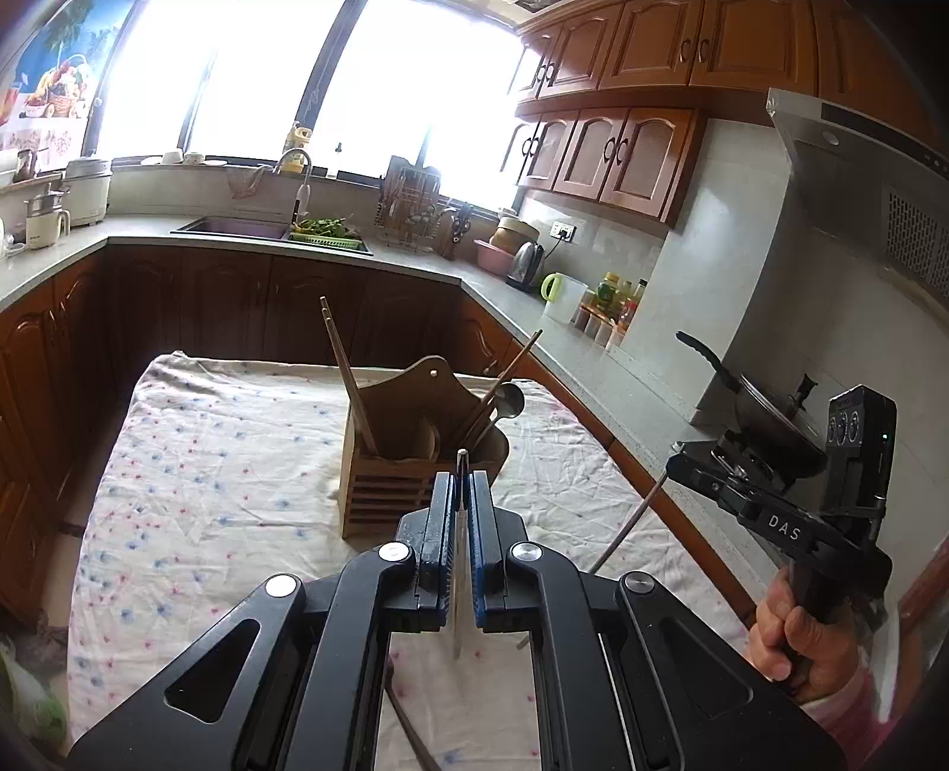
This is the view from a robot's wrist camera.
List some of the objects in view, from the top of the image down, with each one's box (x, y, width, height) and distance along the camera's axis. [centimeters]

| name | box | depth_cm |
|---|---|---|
| electric kettle | [506, 241, 38, 51] | 152.8 |
| wooden chopsticks | [320, 297, 58, 158] | 28.7 |
| metal ladle | [470, 382, 55, 71] | 35.9 |
| wooden utensil holder | [339, 411, 170, 128] | 32.1 |

